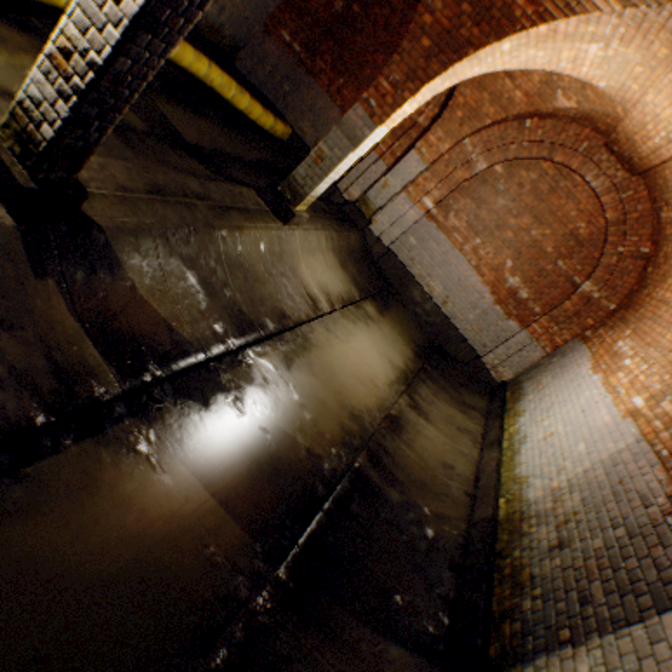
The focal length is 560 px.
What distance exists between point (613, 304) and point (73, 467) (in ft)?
35.9

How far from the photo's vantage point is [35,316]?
344 cm

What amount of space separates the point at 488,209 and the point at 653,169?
306 cm

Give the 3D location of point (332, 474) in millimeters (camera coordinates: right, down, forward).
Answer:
(-70, 1416, 5661)

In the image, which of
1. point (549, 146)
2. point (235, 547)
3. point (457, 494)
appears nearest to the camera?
point (235, 547)

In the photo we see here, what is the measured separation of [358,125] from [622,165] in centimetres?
588

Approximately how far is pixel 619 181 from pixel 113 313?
33.7 feet

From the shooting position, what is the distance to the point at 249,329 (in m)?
5.96

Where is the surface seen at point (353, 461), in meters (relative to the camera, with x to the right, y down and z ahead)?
(0.15, 1.35, 6.05)

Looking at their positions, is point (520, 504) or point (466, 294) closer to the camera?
point (520, 504)

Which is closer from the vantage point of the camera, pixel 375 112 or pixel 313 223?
pixel 375 112

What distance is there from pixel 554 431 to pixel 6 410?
6788 millimetres

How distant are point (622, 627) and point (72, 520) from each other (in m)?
3.42

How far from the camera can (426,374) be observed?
10.4 metres

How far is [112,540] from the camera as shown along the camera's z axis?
3.09 metres

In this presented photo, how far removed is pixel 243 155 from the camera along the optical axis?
35.8 feet

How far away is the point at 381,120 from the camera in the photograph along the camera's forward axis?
25.1ft

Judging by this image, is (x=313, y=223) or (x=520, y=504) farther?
(x=313, y=223)

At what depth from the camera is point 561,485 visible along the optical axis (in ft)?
20.2

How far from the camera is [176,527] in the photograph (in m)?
3.56

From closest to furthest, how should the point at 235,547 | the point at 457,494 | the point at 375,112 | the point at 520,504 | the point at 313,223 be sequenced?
the point at 235,547 → the point at 520,504 → the point at 457,494 → the point at 375,112 → the point at 313,223

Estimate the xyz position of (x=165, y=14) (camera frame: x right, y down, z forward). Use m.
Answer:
(-1.01, -1.88, 3.18)

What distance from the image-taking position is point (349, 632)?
13.1 feet
